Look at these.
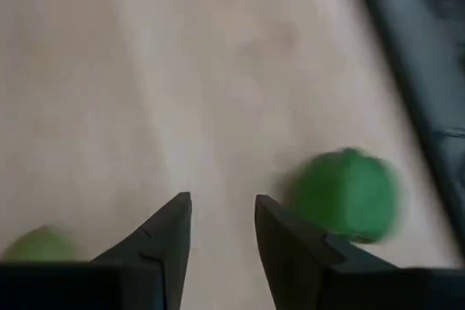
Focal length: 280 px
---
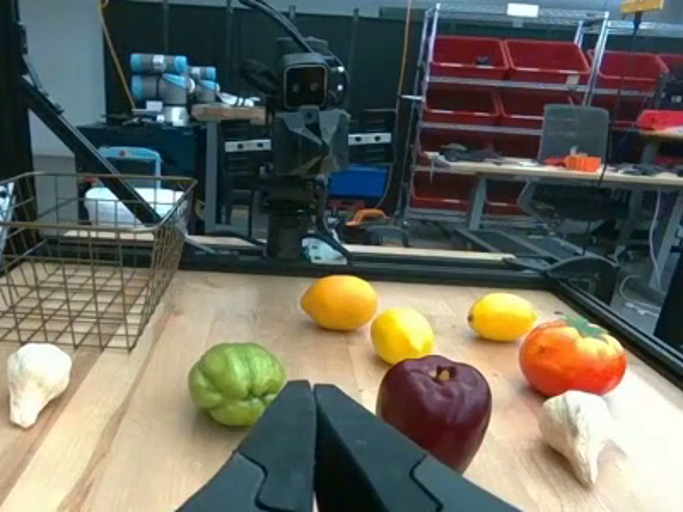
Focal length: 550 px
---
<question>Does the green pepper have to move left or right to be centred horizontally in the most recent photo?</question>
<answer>right</answer>
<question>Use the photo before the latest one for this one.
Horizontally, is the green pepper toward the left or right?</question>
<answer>right</answer>
